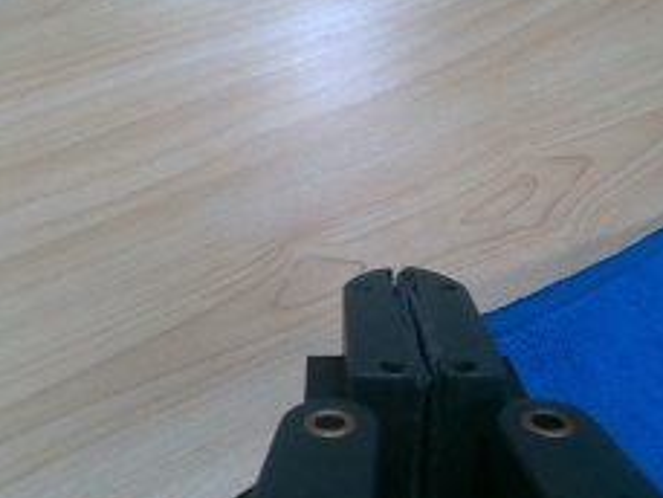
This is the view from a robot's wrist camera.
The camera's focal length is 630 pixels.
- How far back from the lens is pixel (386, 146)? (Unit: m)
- It's roughly 0.224 meters from the lens.
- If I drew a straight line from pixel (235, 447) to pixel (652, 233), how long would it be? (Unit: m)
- 0.154 meters or so.
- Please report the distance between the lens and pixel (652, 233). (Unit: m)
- Somewhere near 0.212 meters.
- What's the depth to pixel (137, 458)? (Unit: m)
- It's roughly 0.150 meters from the lens.
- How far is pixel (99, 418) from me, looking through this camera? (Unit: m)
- 0.156 meters or so.
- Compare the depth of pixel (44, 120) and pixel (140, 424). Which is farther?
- Pixel (44, 120), by depth.
